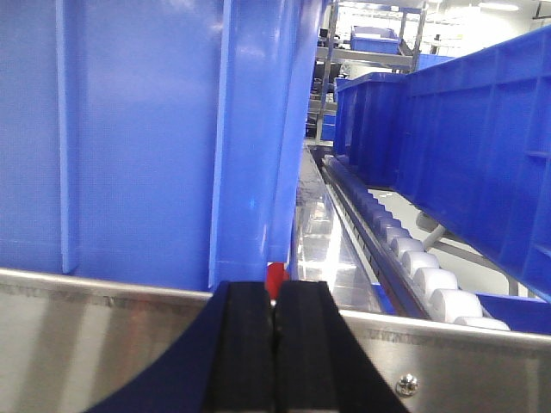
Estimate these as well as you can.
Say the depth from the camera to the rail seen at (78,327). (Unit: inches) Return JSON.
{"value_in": 7.1}
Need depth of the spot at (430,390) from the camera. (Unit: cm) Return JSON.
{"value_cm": 19.2}
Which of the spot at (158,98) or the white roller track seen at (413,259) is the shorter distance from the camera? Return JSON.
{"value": "spot at (158,98)"}
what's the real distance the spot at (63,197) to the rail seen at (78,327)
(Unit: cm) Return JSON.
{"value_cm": 6.5}
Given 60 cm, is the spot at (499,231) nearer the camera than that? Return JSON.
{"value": true}
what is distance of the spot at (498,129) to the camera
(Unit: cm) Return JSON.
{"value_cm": 31.2}
